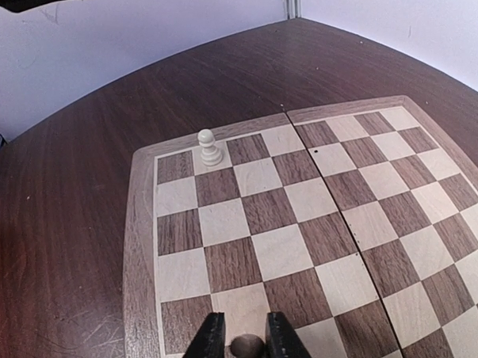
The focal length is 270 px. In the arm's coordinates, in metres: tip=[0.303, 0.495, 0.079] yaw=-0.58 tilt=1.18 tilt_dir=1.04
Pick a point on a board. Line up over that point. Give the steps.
Board: at (340, 216)
Spot straight below the gripper: (254, 340)
Gap right in the image ≈ 0.057 m
Gap up in the image ≈ 0.071 m
Image right, in the arm's axes = (cos(yaw), sin(yaw)) = (cos(-0.58), sin(-0.58)) = (0.836, -0.548)
Image up, in the arm's axes = (-sin(yaw), cos(yaw)) = (0.548, 0.836)
Move = gap right × image right + gap up × image up = 0.057 × (0.836, -0.548) + 0.071 × (0.548, 0.836) = (0.087, 0.028) m
New position = tip + move = (0.303, 0.495) + (0.087, 0.028) = (0.390, 0.523) m
Length of the move = √(0.087² + 0.028²) = 0.091 m
Already lined up (within 0.02 m)? 0.091 ≥ 0.02, so no
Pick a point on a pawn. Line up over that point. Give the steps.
Pawn: at (211, 154)
Spot straight below the gripper: (254, 340)
Gap right in the image ≈ -0.027 m
Gap up in the image ≈ 0.127 m
Image right, in the arm's axes = (cos(yaw), sin(yaw)) = (cos(-0.58), sin(-0.58)) = (0.836, -0.548)
Image up, in the arm's axes = (-sin(yaw), cos(yaw)) = (0.548, 0.836)
Move = gap right × image right + gap up × image up = -0.027 × (0.836, -0.548) + 0.127 × (0.548, 0.836) = (0.047, 0.121) m
New position = tip + move = (0.303, 0.495) + (0.047, 0.121) = (0.350, 0.616) m
Length of the move = √(0.047² + 0.121²) = 0.130 m
Already lined up (within 0.02 m)? 0.130 ≥ 0.02, so no
